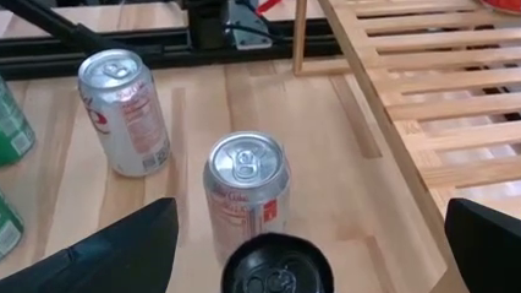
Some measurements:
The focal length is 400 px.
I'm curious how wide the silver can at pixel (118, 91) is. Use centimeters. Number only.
6.2
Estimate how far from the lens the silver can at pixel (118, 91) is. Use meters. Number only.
0.342
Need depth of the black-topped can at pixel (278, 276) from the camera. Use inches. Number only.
7.6
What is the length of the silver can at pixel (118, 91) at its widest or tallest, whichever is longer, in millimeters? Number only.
128
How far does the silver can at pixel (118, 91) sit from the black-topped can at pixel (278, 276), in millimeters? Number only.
234
